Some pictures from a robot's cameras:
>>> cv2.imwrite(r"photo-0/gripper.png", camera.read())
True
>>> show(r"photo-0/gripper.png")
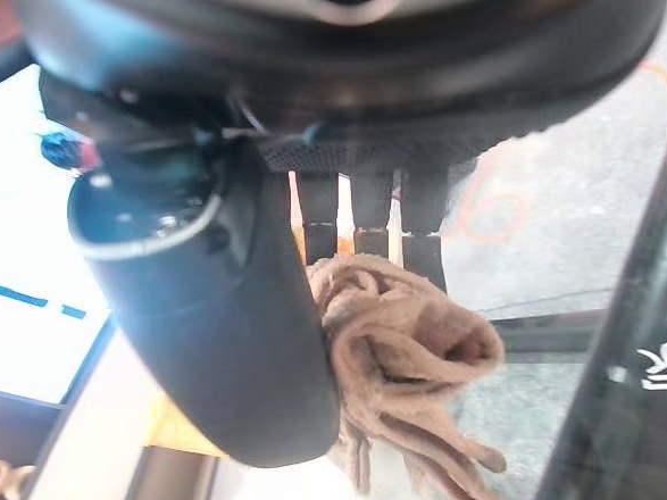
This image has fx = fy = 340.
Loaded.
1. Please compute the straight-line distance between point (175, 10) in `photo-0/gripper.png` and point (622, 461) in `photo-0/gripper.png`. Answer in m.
0.241 m
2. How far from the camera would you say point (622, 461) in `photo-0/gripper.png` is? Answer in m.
0.161 m
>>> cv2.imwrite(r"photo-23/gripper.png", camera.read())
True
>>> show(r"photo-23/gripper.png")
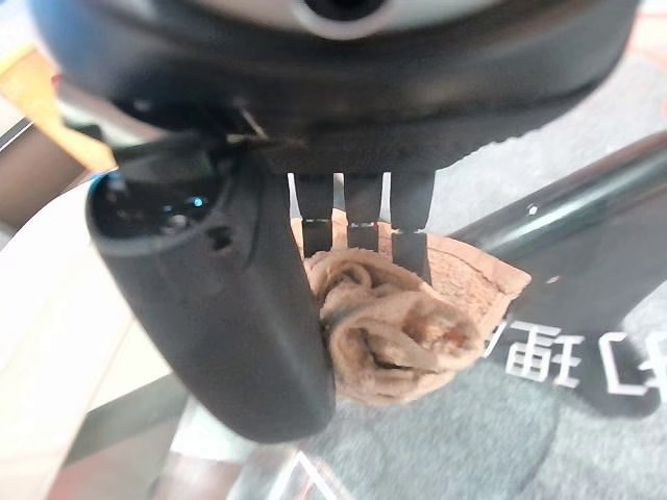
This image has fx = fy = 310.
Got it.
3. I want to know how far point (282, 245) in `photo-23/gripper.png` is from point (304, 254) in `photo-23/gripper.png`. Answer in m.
0.055 m
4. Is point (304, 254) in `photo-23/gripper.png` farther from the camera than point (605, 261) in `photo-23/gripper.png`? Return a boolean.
False
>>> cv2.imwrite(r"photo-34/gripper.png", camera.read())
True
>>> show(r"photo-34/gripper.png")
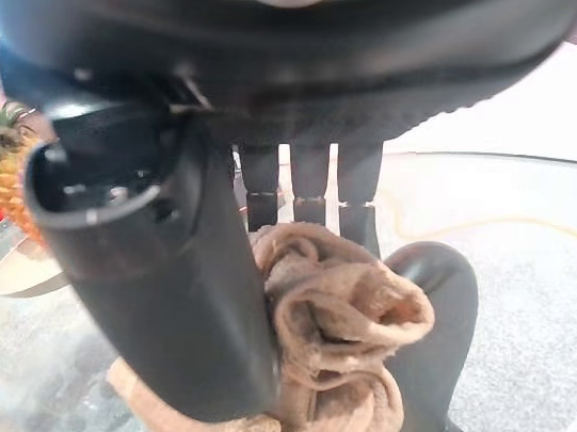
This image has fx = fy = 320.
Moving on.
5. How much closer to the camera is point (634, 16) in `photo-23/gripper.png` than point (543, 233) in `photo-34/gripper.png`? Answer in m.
0.558 m
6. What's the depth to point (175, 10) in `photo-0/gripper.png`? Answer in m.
0.044 m
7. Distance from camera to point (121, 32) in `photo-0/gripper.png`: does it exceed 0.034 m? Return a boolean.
True
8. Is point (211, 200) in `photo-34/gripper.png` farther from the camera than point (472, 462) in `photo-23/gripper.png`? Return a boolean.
False
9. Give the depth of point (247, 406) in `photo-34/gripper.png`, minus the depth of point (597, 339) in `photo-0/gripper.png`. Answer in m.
-0.111 m
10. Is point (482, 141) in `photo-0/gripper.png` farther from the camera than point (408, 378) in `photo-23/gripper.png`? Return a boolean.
False
